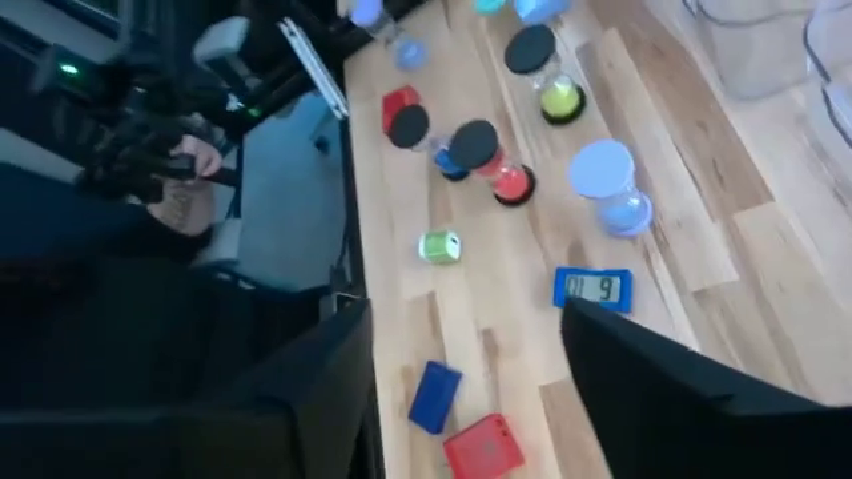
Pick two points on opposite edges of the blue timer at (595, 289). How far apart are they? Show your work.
Physical size ≈ 6.3 cm
Edges: (554, 287), (632, 291)
Apparent size = √((632 − 554)² + (291 − 287)²) = 78 px
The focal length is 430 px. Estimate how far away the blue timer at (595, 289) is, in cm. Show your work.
Distance = focal length × physical size / apparent size = 430 × 6.3 / 78 = 34.7 cm
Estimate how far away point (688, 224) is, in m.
0.351
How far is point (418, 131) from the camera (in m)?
0.414
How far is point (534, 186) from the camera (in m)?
0.439
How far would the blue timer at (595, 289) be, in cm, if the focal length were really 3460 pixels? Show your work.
Distance = focal length × physical size / apparent size = 3460 × 6.3 / 78 = 279.5 cm
